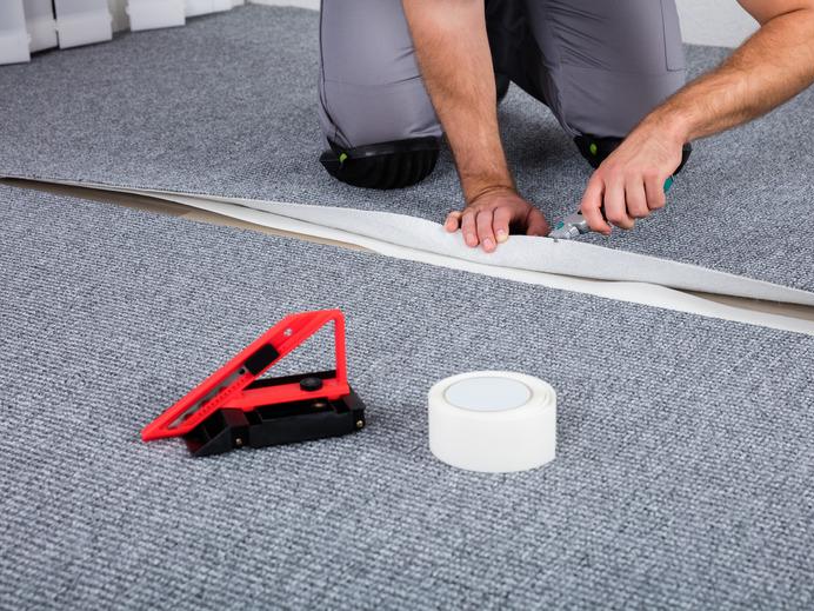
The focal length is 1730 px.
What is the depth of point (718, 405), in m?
1.549
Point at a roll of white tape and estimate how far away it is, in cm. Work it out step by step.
Pixel: (493, 422)
Endpoints: (429, 418), (555, 425)
Size in the image = √((555 − 429)² + (425 − 418)²) = 126 px
Real size ≈ 10.4 cm
Distance = focal length × real size / size in the image = 1730 × 10.4 / 126 = 142.8 cm
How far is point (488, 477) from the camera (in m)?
1.440
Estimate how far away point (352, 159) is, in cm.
213.6
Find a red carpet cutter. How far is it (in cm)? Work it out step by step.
Pixel: (267, 399)
Endpoints: (142, 439), (345, 369)
Size in the image = √((345 − 142)² + (439 − 369)²) = 215 px
Real size ≈ 18.3 cm
Distance = focal length × real size / size in the image = 1730 × 18.3 / 215 = 147.3 cm
